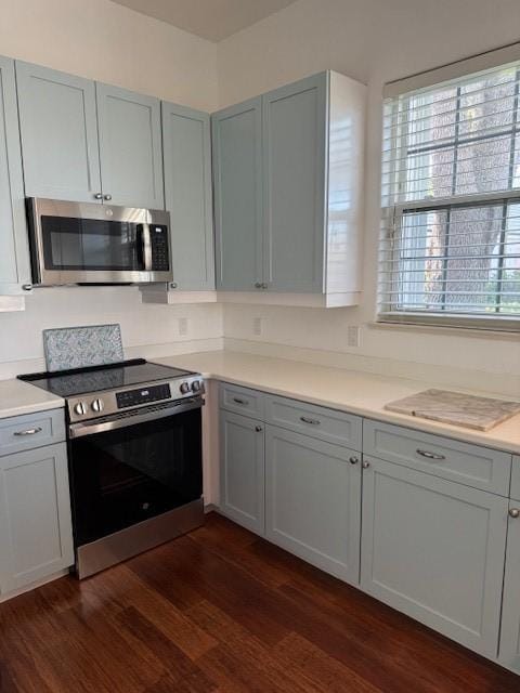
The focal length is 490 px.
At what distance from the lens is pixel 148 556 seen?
2545 mm

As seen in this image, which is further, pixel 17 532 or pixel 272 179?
pixel 272 179

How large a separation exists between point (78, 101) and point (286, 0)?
1.33m

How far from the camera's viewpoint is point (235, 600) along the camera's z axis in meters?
2.20

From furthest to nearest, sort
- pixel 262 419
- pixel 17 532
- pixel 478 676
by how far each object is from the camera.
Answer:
pixel 262 419
pixel 17 532
pixel 478 676

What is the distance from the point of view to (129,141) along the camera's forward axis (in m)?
2.58

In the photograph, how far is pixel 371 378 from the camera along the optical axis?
8.29 ft

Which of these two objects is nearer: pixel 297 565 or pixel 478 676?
pixel 478 676

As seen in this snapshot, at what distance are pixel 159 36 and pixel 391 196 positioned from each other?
1.79 meters

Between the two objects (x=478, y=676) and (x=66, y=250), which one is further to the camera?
(x=66, y=250)

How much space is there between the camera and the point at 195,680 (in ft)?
5.80

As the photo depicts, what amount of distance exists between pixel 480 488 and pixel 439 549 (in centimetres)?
32

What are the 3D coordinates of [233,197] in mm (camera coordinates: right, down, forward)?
(-156, -877, 2865)

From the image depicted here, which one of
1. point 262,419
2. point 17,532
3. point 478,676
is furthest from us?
point 262,419

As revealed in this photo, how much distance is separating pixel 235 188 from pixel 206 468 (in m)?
1.64

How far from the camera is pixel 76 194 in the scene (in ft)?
7.86

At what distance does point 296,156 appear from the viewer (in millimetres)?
2477

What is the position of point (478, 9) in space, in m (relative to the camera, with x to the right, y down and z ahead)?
(0.94, -1.45, 2.09)

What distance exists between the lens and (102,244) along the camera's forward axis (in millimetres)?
2488

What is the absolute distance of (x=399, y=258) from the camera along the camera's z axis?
2.53m

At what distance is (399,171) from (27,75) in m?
1.80

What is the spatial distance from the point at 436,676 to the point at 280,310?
6.66ft

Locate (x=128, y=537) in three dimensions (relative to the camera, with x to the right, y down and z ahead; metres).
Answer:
(-0.67, 0.97, 2.46)
